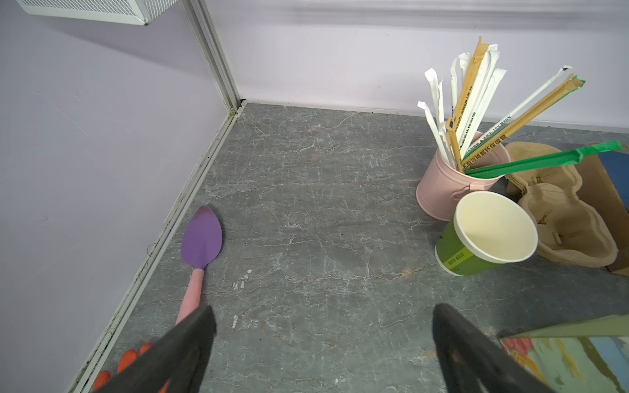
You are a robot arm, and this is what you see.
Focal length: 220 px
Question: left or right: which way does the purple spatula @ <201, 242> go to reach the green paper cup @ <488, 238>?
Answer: Right.

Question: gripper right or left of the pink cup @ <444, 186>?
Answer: Left.

